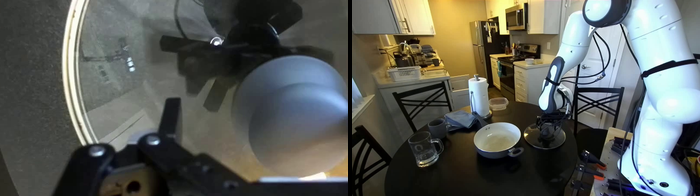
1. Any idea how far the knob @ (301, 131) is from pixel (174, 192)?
8.0 centimetres
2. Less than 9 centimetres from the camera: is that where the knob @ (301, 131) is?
no
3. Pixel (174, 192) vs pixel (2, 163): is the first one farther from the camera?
no
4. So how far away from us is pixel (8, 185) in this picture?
69.0 centimetres
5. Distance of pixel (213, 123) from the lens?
22.7 centimetres
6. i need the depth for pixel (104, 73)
21.6 centimetres
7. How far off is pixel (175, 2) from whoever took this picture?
19.0 centimetres
